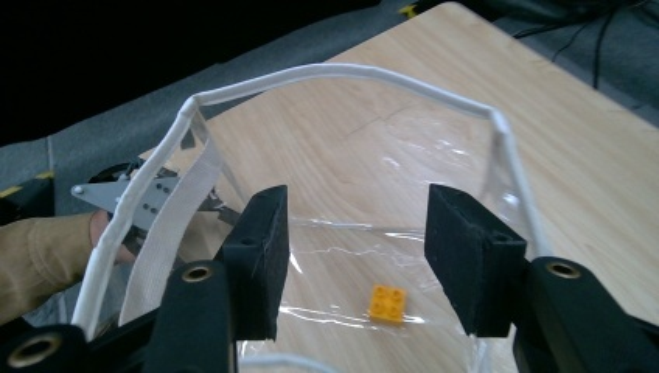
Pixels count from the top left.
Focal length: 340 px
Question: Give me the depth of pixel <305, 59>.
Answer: Pixel <305, 59> sits about 153.2 centimeters away.

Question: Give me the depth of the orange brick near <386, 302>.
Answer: The orange brick near <386, 302> sits about 32.2 centimeters away.

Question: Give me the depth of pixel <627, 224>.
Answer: Pixel <627, 224> sits about 35.1 centimeters away.

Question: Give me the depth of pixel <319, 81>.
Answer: Pixel <319, 81> sits about 52.3 centimeters away.

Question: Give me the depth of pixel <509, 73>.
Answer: Pixel <509, 73> sits about 47.9 centimeters away.

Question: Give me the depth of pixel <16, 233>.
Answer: Pixel <16, 233> sits about 35.6 centimeters away.

